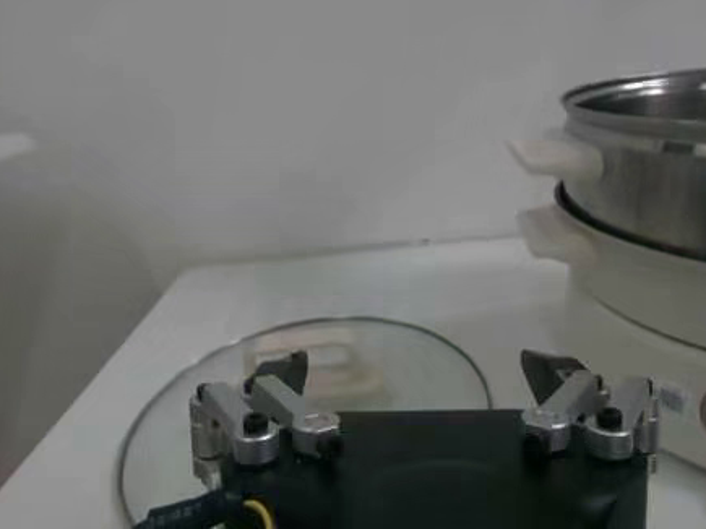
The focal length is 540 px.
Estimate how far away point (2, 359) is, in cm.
78.4
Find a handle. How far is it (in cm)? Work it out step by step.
Location: (554, 239)
Endpoints: (538, 257), (573, 222)
Span in the image = √((573 - 538)² + (257 - 222)²) = 49 px
Real span ≈ 3.2 cm
Depth = focal length × real span / span in the image = 540 × 3.2 / 49 = 35.3 cm
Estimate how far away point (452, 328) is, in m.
0.534
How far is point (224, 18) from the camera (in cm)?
63.8
